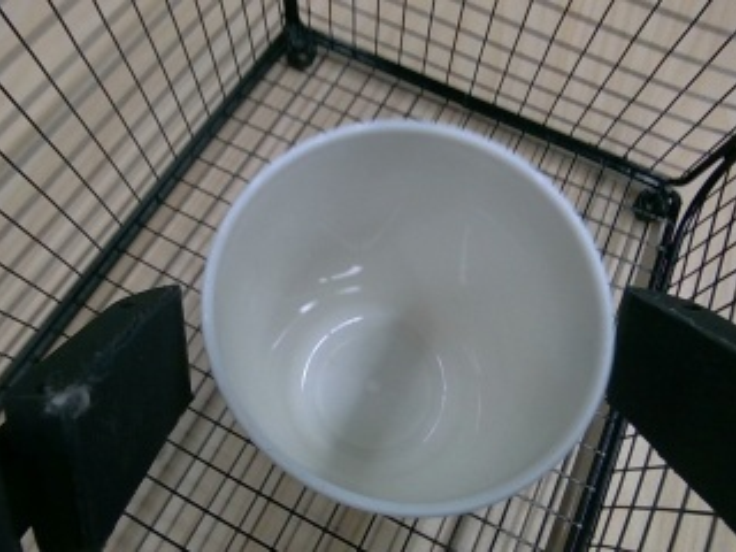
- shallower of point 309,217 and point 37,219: point 309,217
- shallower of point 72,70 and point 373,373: point 373,373
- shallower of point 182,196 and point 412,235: point 412,235
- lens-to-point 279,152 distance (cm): 22.9
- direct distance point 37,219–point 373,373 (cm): 16.0
